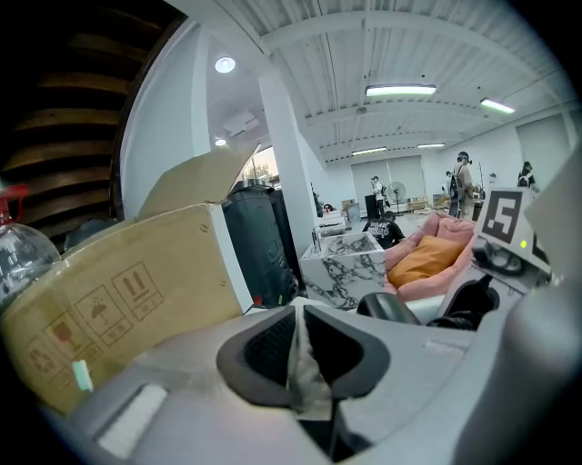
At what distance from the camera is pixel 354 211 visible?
4338 mm

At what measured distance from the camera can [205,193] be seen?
279 mm

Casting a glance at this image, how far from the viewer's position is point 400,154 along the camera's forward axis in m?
3.320

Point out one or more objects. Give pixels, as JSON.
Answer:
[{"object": "cloth bag", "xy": [308, 388]}]

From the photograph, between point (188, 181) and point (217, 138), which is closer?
point (188, 181)

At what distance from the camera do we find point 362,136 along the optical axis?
3028mm

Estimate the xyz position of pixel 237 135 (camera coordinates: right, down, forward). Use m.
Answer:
(-1.939, -3.484, 3.866)

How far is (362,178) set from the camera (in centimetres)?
408.4

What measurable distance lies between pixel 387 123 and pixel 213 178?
3.966 m

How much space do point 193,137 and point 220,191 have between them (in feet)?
1.386

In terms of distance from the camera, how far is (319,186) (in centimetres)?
462.1

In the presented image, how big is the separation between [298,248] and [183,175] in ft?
3.508

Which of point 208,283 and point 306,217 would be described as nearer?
point 208,283

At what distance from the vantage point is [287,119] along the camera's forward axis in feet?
3.315

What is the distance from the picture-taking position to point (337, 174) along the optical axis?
4464 millimetres

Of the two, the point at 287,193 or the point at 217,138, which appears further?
the point at 217,138

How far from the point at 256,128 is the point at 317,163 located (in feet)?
7.517

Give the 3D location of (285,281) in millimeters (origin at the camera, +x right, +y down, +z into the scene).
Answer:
(-71, 336, 1013)
